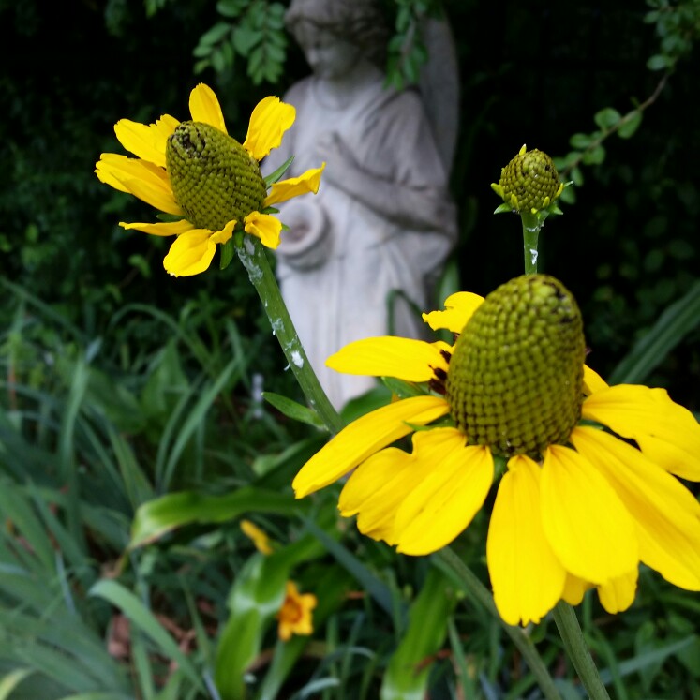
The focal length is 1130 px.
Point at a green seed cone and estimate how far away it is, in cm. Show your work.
Location: (519, 368)
Endpoints: (500, 453), (540, 275)
Apparent size = √((540 - 500)² + (453 - 275)²) = 182 px
Actual size ≈ 4.7 cm
Distance = focal length × actual size / apparent size = 1130 × 4.7 / 182 = 29.2 cm
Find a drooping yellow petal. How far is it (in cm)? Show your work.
Location: (522, 549)
Endpoints: (514, 457), (526, 624)
Apparent size = √((526 - 514)² + (624 - 457)²) = 167 px
Actual size ≈ 4.0 cm
Distance = focal length × actual size / apparent size = 1130 × 4.0 / 167 = 27.1 cm
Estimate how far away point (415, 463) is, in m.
0.295
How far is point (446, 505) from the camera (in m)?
0.283
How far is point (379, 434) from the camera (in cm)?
29.9
